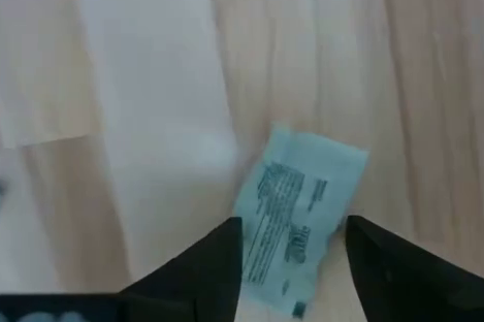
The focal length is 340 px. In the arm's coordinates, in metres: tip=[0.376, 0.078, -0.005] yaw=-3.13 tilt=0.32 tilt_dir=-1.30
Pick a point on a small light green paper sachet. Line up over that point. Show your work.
Small light green paper sachet: pixel (295, 227)
Going straight down, the gripper lands at: (298, 231)
Error right in the image ~ -0.001 m
Error up in the image ~ 0.002 m
Image right, in the arm's axes = (cos(yaw), sin(yaw)) = (cos(-3.13), sin(-3.13)) = (-1.000, -0.012)
Image up, in the arm's axes = (-sin(yaw), cos(yaw)) = (0.012, -1.000)
Move = error right * image right + error up * image up = -0.001 * (-1.000, -0.012) + 0.002 * (0.012, -1.000) = (0.001, -0.002) m
Goal = tip + move = (0.376, 0.078) + (0.001, -0.002) = (0.377, 0.076) m
Distance to move = sqrt(0.001**2 + (-0.002)**2) = 0.002 m
Lined up before moving (within 0.02 m)? 0.002 < 0.02, so yes
